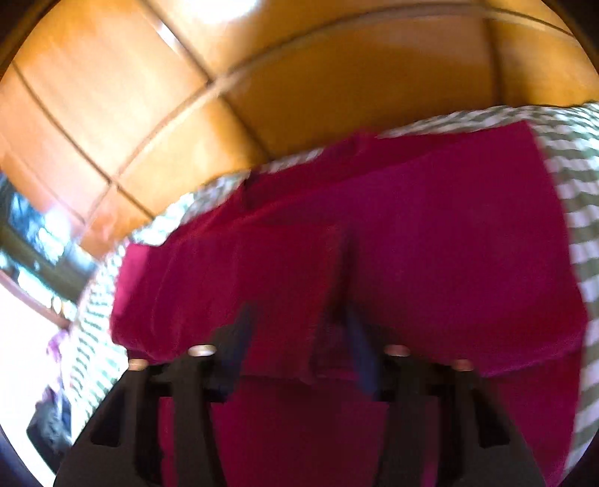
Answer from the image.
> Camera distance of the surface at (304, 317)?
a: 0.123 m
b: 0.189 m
a
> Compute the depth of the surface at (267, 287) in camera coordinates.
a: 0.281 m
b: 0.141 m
b
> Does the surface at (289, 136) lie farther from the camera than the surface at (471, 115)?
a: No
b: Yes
b
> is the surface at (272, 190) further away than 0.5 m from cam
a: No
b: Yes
a
